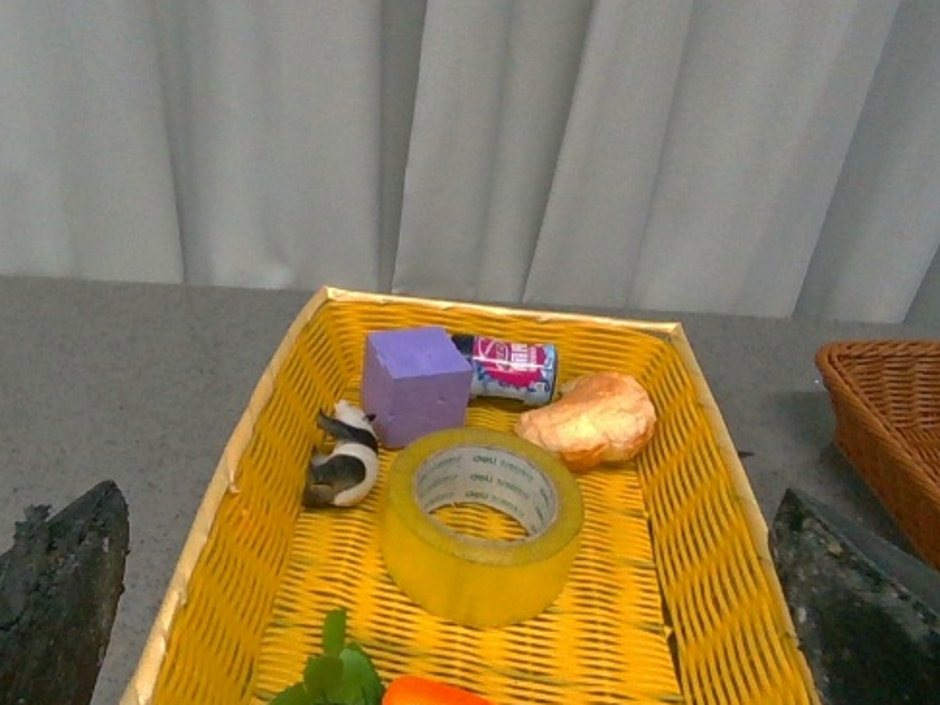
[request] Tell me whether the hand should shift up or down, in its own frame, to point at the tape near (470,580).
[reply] down
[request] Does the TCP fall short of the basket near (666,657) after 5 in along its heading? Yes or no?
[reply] yes
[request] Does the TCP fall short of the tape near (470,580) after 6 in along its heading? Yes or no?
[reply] yes
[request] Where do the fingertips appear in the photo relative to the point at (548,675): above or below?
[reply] above
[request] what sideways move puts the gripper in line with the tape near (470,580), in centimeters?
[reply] right: 4.1 cm
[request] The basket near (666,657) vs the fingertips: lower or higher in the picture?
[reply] lower
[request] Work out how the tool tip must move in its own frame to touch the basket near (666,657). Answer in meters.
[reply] right: 0.146 m, down: 0.267 m, forward: 0.195 m
